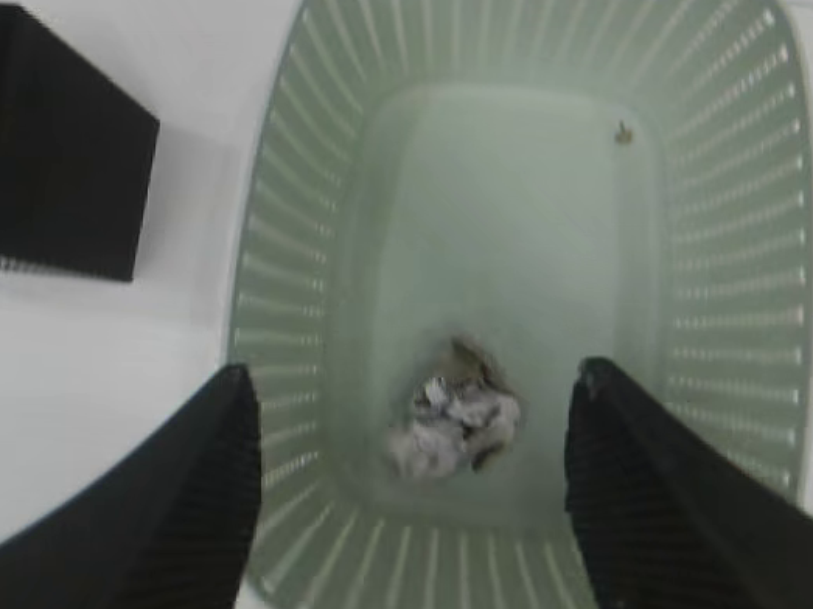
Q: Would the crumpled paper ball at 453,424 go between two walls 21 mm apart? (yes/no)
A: No.
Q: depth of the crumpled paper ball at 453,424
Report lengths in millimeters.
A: 282 mm.
